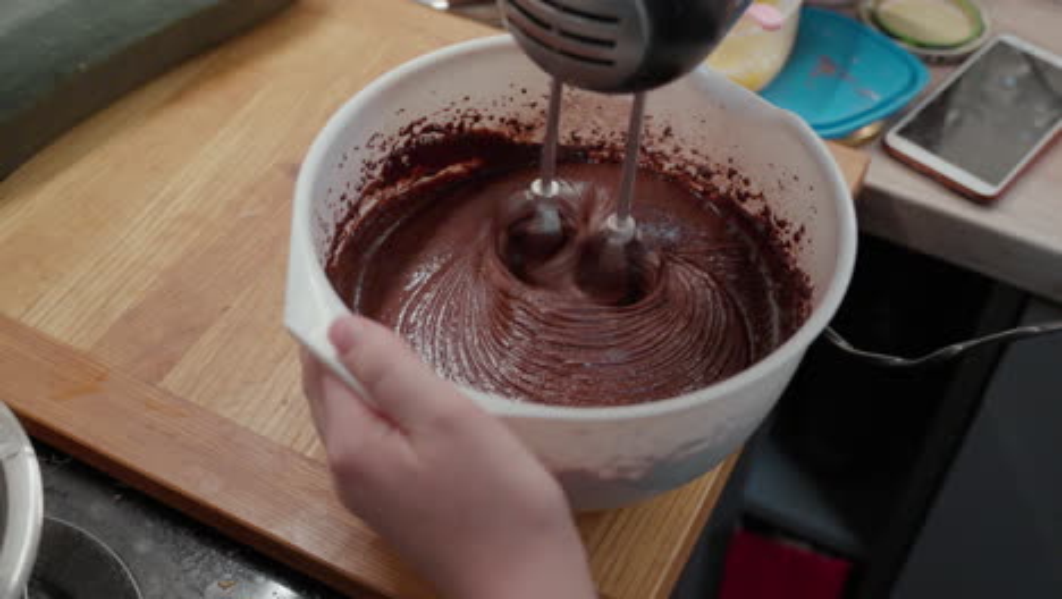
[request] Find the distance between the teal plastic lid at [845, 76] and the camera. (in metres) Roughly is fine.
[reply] 0.90 meters
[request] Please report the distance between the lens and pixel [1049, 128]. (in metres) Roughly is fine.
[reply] 0.84 meters
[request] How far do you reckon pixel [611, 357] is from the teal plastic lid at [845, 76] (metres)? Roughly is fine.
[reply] 0.32 meters
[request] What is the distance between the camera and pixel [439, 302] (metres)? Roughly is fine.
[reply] 0.69 meters
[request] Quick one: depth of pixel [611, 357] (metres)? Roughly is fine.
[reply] 0.66 meters
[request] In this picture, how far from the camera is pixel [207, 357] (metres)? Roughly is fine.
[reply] 0.70 meters
